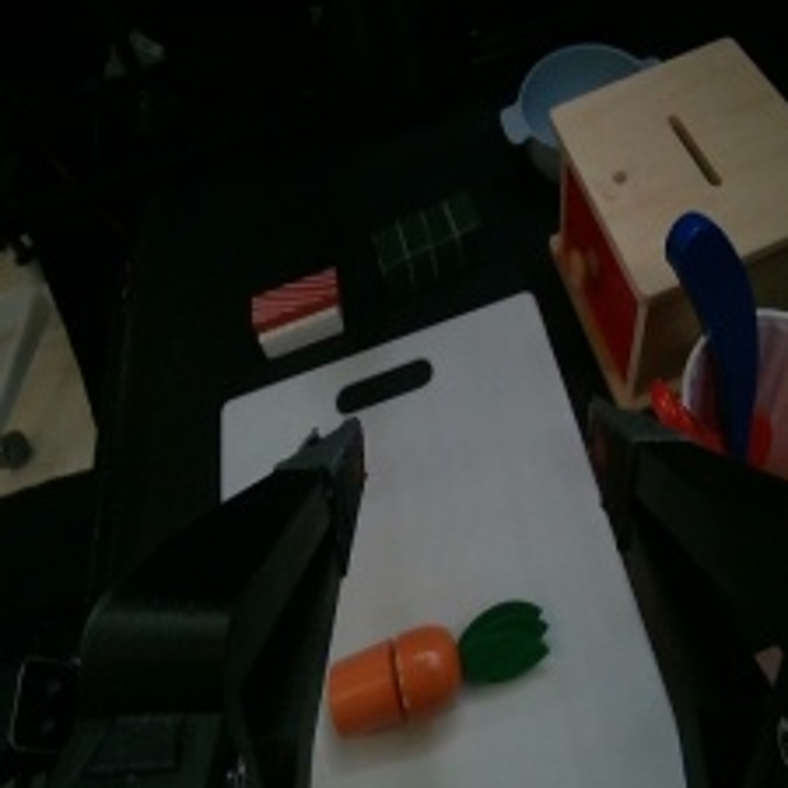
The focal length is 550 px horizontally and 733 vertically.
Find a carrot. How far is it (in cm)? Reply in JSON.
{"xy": [404, 677], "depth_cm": 31.8}
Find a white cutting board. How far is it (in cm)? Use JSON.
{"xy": [439, 485], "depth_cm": 41.2}
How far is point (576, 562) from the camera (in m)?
0.37
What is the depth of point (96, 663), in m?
0.07
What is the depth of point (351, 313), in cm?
50.3
